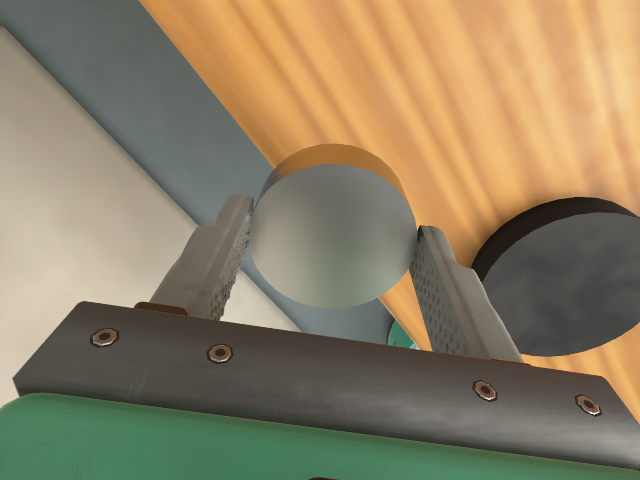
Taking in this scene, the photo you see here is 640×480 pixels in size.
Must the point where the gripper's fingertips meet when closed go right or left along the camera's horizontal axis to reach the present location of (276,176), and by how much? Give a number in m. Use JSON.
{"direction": "left", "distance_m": 0.023}

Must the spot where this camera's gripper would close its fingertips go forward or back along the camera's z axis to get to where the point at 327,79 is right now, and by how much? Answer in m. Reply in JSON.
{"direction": "forward", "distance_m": 0.077}

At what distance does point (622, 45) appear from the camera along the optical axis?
22.7cm

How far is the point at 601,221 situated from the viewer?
0.847 ft

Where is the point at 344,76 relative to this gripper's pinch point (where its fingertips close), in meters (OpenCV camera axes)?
(0.010, -0.099, 0.076)

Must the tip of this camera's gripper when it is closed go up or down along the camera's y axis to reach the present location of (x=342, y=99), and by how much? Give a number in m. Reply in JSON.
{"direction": "up", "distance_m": 0.087}

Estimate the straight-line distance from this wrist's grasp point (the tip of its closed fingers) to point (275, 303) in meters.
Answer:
1.162

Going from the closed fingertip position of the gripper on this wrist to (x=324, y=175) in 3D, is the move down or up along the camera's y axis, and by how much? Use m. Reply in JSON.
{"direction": "up", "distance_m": 0.020}

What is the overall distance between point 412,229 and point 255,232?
0.210 ft

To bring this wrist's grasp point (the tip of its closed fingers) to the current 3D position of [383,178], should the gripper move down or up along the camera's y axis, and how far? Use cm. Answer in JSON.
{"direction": "up", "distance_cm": 1.9}

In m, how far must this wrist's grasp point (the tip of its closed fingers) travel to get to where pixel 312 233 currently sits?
0.011

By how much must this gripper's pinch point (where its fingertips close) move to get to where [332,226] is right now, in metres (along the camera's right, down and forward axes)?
(-0.001, -0.002, -0.009)

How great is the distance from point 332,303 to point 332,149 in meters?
0.069

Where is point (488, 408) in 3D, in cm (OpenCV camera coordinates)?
(3.1, 3.1, 7.0)

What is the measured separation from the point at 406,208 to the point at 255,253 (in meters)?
0.065

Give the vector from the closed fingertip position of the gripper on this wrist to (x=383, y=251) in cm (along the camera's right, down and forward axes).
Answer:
(2.1, 0.9, -0.4)

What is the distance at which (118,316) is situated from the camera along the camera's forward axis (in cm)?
7.4

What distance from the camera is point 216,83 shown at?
0.811 ft

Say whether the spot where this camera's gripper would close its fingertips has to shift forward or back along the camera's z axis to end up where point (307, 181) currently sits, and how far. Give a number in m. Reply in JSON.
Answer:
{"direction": "back", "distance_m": 0.019}

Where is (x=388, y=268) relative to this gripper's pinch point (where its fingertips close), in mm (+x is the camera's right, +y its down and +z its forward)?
(24, 16, 1)
